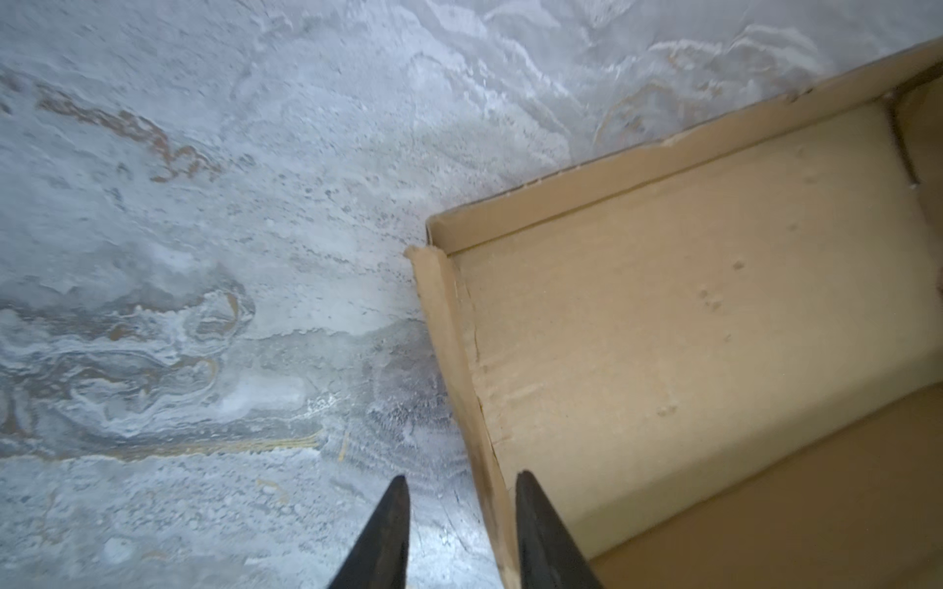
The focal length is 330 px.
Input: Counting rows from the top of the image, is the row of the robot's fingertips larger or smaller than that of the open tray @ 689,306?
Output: The row number is larger for the robot's fingertips.
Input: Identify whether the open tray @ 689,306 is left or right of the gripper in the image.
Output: Right.
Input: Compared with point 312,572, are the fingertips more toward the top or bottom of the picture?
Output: The fingertips are nearer the top of the picture than point 312,572.
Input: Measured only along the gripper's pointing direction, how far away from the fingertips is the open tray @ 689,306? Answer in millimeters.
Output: 87 millimeters ahead.
